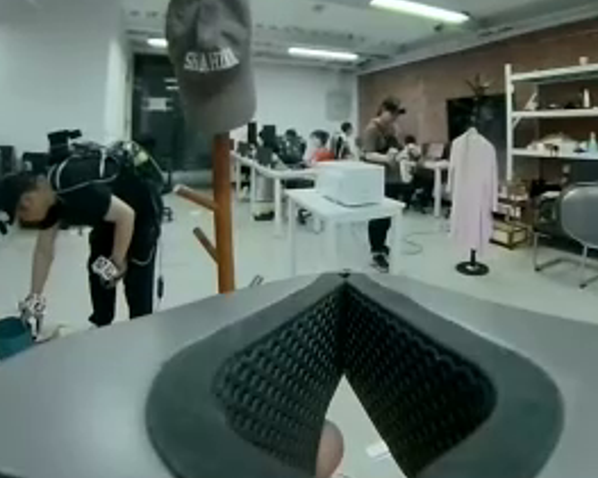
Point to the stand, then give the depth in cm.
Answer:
(223, 210), 59.9 cm

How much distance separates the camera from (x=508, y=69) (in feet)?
9.768

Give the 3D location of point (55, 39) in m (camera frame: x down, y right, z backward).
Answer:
(-2.040, -2.948, -3.141)

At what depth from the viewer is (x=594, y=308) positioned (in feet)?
6.621

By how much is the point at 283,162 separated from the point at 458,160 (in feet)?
6.386

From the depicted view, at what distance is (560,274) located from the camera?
256.8 cm

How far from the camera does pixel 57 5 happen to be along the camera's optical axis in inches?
117.26

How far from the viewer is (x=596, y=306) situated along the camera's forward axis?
2023 mm

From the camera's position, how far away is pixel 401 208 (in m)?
2.189

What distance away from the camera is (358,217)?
211.7cm

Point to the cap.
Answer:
(210, 42)

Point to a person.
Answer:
[85,210]

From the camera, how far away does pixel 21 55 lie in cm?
307.0

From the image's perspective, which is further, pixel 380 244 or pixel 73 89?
pixel 73 89

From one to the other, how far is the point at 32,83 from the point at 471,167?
15.537ft

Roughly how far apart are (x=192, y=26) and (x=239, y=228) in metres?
3.815

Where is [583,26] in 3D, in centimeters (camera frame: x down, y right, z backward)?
(-200.9, 306.3, -242.5)

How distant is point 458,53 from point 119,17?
187.13 inches

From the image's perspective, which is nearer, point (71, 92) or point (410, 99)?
point (71, 92)

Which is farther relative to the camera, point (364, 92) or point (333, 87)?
point (364, 92)
